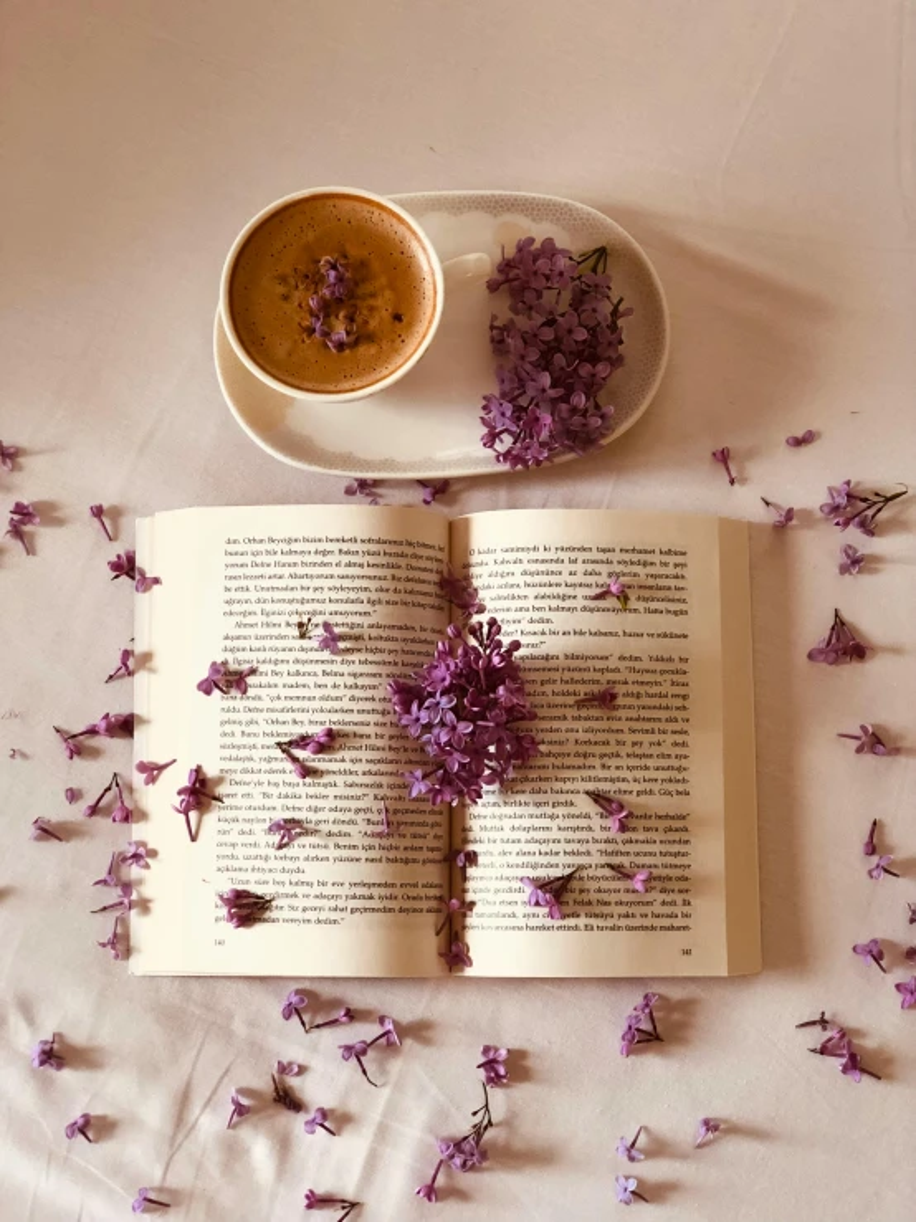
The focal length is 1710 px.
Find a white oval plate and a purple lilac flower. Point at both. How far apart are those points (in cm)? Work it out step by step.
White oval plate: pixel (455, 353), depth ≈ 74.7 cm
Purple lilac flower: pixel (551, 354), depth ≈ 72.9 cm
Offset in the image plane ≈ 4.1 cm
Depth offset = 74.7 - 72.9 = 1.8 cm
Straight-line distance = √(offset in the image plane² + depth offset²) = √(4.1² + 1.8²) = 4.5 cm
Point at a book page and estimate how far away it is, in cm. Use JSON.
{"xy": [283, 701], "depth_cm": 72.5}
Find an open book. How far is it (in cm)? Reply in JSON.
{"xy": [369, 754], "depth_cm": 72.2}
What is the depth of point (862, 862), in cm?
74.0
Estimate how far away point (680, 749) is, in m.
0.73
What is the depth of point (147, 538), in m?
0.74
